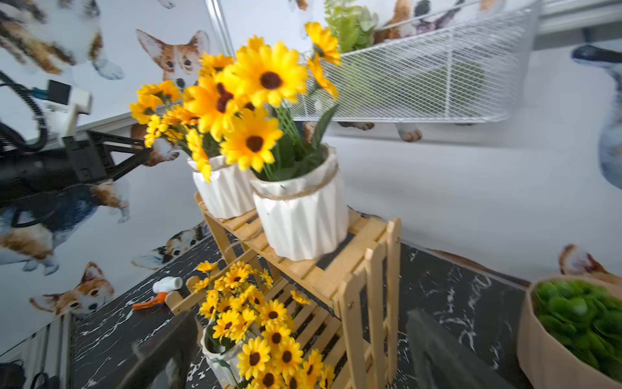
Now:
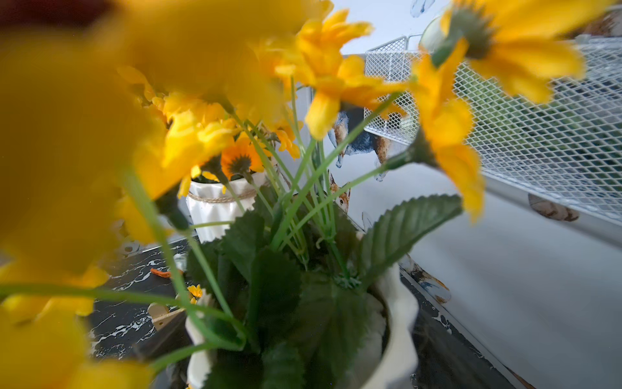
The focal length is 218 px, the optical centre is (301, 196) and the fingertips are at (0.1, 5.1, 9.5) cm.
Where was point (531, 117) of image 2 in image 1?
[375, 84]
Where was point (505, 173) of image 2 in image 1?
[379, 116]
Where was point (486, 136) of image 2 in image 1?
[361, 100]
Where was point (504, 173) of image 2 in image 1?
[378, 116]
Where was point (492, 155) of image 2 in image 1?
[368, 109]
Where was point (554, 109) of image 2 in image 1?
[383, 78]
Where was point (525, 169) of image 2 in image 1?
[385, 111]
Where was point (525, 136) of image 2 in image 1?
[377, 94]
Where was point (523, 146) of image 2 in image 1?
[379, 100]
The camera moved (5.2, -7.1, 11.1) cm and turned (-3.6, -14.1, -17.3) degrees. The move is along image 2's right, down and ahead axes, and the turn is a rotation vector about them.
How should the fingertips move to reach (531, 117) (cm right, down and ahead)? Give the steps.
In image 1: (375, 84)
Lens distortion: small, but non-square pixels can throw off triangulation
Estimated depth ≈ 18.3 cm
Right of the camera ≈ 19.3 cm
Down from the camera ≈ -6.2 cm
From the fingertips = (right, down, depth) - fingertips = (19.3, -6.2, 18.3) - (0.1, 5.1, 9.5) = (19.2, -11.3, 8.8) cm
Between the fingers? no
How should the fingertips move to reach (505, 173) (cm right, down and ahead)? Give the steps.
In image 1: (379, 116)
Lens distortion: small, but non-square pixels can throw off triangulation
Estimated depth ≈ 21.3 cm
Right of the camera = (x - centre x) × depth / focal length = (505 - 301) × 21.3 / 218 = 19.9 cm
Down from the camera = (y - centre y) × depth / focal length = (173 - 196) × 21.3 / 218 = -2.2 cm
From the fingertips = (right, down, depth) - fingertips = (19.9, -2.2, 21.3) - (0.1, 5.1, 9.5) = (19.8, -7.3, 11.8) cm
Between the fingers? no
